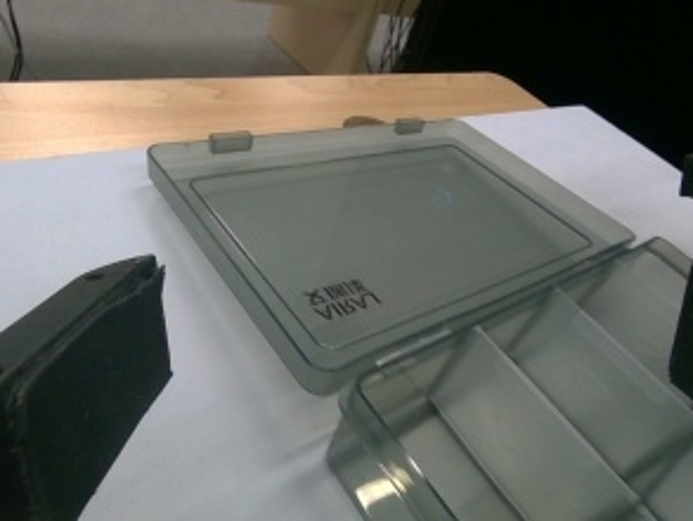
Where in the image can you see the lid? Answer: (384, 230)
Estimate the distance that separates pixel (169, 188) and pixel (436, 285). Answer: 12.4 cm
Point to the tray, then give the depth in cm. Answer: (549, 444), 14.5 cm
